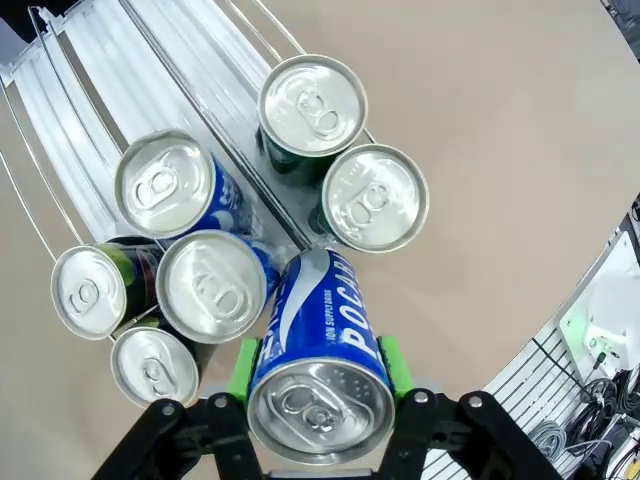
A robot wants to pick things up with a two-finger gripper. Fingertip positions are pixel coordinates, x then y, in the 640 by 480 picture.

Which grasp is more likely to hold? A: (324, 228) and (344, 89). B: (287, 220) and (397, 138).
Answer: B

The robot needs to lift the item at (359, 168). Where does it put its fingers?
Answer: [[284, 192], [380, 133]]

